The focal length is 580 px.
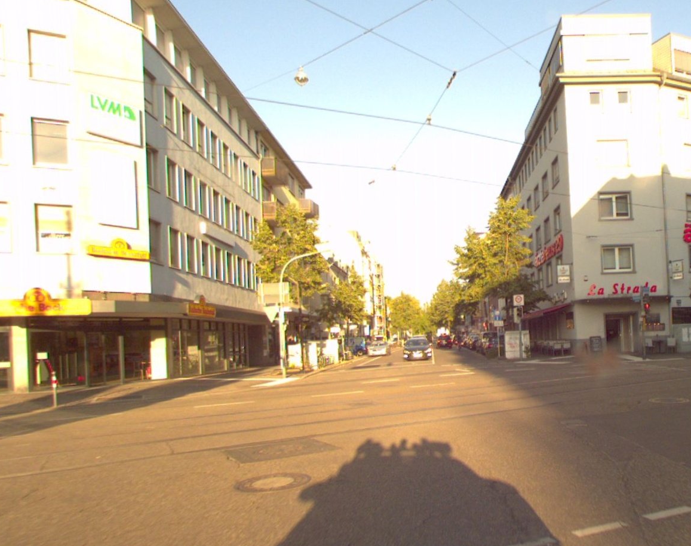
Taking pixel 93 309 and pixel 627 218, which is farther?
pixel 627 218

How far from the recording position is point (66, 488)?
21.8ft

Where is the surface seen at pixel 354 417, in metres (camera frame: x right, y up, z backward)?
(0.23, -2.65, -10.72)

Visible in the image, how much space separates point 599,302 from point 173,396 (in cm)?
2343

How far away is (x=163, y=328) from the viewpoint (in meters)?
26.6

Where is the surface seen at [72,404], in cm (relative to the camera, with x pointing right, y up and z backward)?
(-771, -388, -1865)

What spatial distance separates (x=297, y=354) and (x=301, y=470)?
90.4ft

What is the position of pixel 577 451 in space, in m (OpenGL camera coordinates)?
(2.81, -2.12, -6.46)

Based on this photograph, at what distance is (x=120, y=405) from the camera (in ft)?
56.9

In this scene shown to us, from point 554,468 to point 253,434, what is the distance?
5.31m

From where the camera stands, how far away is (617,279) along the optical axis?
31.4m

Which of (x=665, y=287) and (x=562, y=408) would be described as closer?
(x=562, y=408)

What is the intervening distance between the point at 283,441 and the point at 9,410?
1268cm

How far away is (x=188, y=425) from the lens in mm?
11350

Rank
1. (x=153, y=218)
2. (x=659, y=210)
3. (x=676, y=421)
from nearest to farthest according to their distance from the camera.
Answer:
(x=676, y=421) < (x=153, y=218) < (x=659, y=210)

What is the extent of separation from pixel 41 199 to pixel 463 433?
65.9 ft

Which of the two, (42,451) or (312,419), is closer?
(42,451)

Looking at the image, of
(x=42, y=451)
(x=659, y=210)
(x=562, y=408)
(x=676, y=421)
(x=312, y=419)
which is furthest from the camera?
(x=659, y=210)

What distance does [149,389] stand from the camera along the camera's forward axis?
22132mm

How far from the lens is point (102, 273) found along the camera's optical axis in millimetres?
23885

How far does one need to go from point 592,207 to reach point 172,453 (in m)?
29.7

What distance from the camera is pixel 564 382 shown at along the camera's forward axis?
15318 mm

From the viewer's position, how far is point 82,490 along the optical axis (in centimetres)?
651
